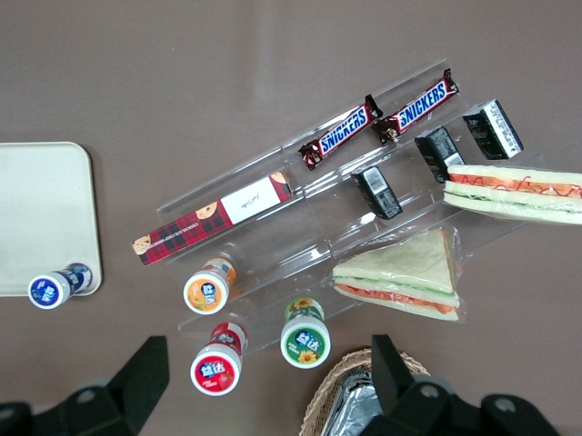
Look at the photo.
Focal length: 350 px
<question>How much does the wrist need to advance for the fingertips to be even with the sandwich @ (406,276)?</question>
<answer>8.8in</answer>
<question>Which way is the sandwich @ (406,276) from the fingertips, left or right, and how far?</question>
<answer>right: 5.1in</answer>
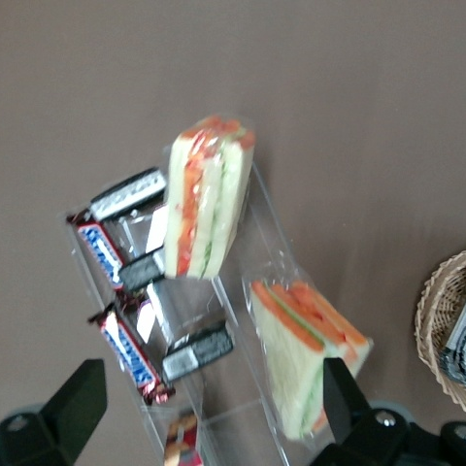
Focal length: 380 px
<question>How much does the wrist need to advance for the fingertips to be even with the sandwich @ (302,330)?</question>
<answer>4.8in</answer>
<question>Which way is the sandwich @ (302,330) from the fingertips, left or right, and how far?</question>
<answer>right: 2.2in</answer>
